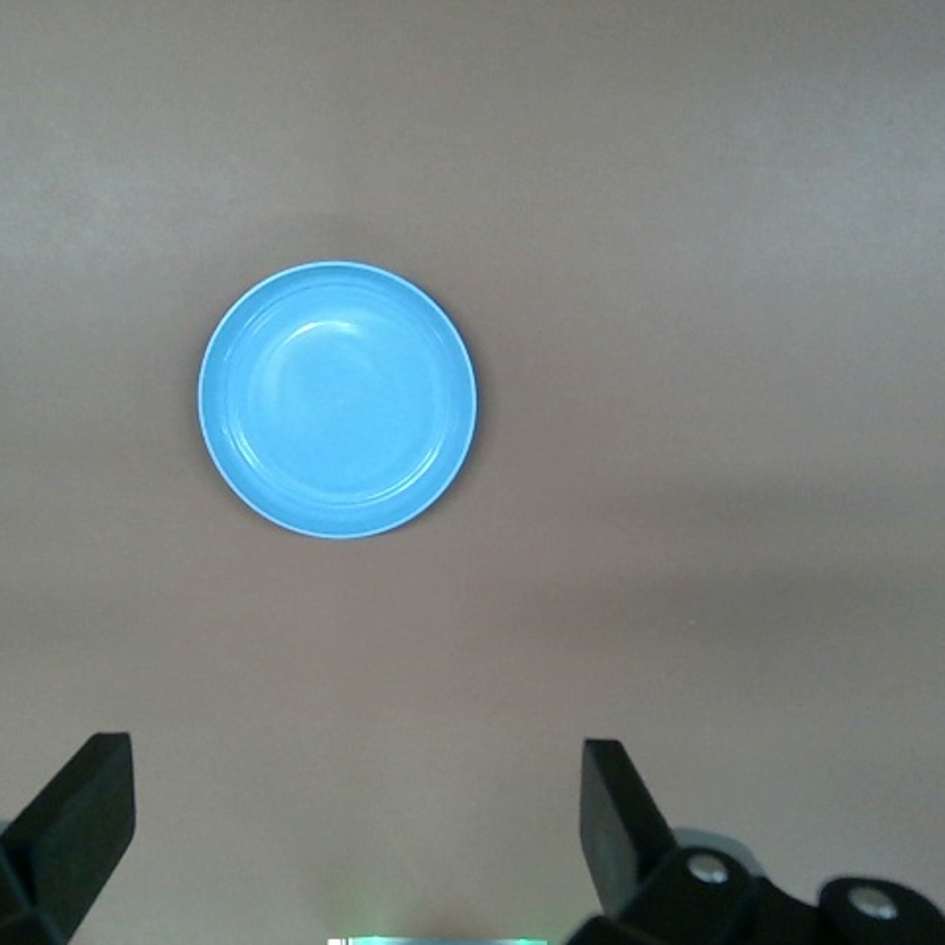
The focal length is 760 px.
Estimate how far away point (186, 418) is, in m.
0.572
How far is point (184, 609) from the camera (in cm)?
60.2
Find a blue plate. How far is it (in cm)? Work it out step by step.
Position in the image: (337, 378)
Endpoints: (199, 400), (475, 400)
Apparent span = 475 − 199 = 276 px
Physical span ≈ 19.9 cm
Depth = focal length × physical span / apparent span = 760 × 19.9 / 276 = 54.8 cm
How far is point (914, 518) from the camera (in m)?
0.581
